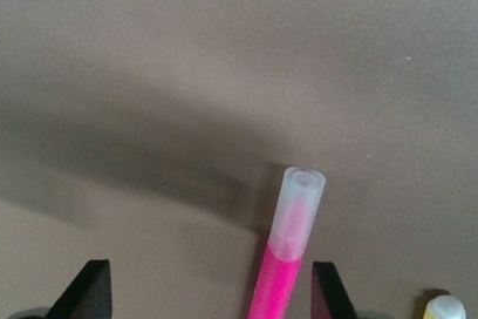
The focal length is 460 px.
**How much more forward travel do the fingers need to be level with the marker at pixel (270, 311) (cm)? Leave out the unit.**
2.4

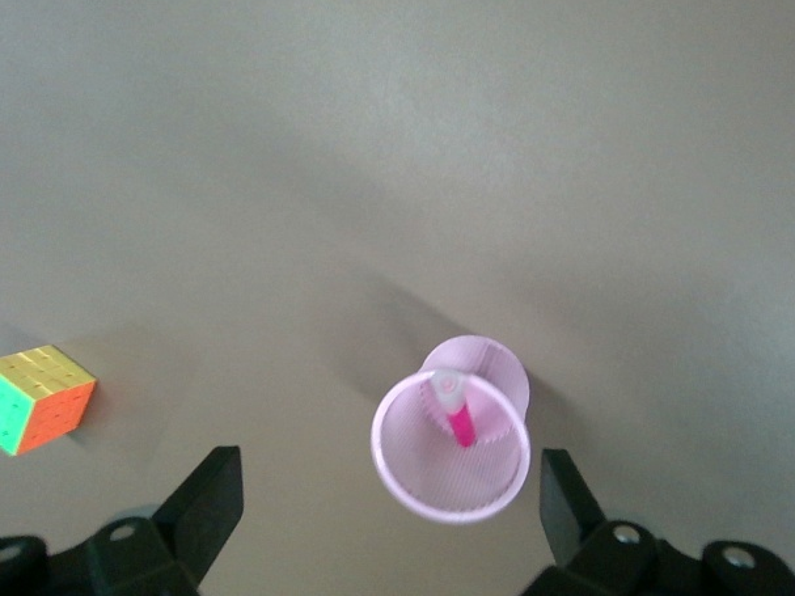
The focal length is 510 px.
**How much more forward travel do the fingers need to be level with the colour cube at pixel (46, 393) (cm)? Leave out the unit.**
24.9

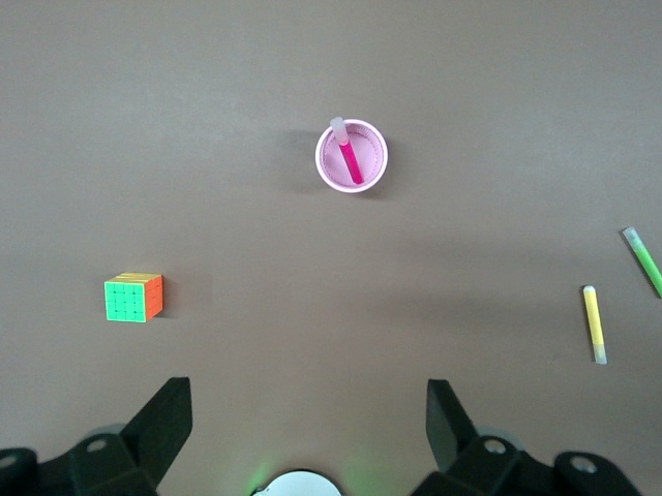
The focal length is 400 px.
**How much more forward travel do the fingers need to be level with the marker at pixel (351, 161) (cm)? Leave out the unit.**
38.7

